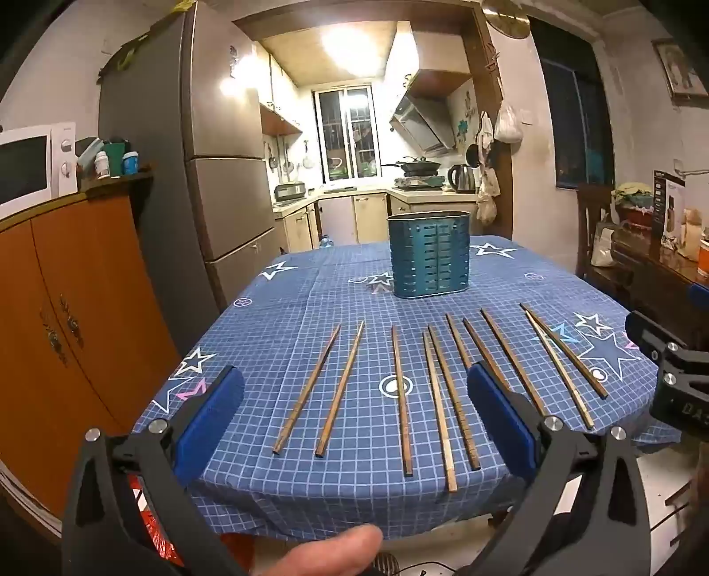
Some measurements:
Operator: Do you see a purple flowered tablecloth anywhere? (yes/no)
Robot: No
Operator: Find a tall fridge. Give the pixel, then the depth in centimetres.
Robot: (213, 155), 75.5 centimetres
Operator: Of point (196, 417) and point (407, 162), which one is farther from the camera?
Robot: Point (407, 162)
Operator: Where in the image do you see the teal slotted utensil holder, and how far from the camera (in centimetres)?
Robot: (429, 254), 45.2 centimetres
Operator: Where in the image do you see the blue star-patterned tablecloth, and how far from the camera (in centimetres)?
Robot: (288, 309), 49.9 centimetres
